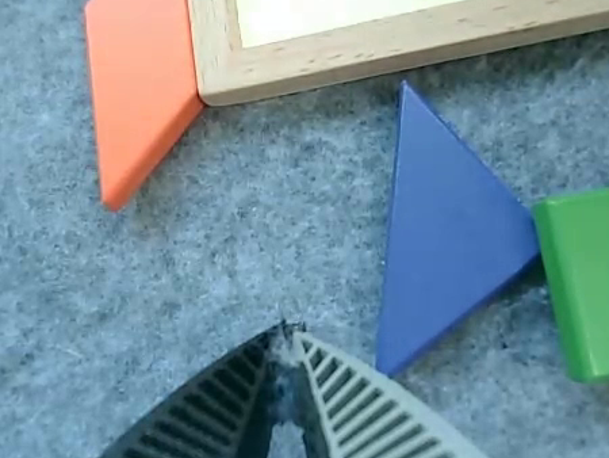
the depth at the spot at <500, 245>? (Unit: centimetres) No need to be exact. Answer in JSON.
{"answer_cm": 12}
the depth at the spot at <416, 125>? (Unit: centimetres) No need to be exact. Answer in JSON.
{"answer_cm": 13}
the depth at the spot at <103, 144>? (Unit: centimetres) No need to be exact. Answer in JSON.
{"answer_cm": 15}
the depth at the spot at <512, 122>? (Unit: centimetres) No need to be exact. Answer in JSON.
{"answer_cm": 13}
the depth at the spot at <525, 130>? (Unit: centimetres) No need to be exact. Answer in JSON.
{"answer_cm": 13}
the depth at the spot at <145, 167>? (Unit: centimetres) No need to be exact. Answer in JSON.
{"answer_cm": 14}
